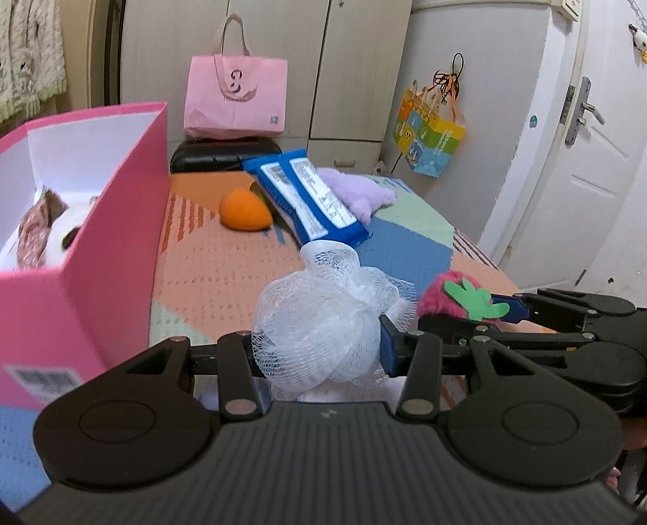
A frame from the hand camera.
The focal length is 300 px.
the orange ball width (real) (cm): 4.9
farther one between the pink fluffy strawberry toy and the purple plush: purple plush
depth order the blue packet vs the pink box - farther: blue packet
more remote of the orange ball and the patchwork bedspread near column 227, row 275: orange ball
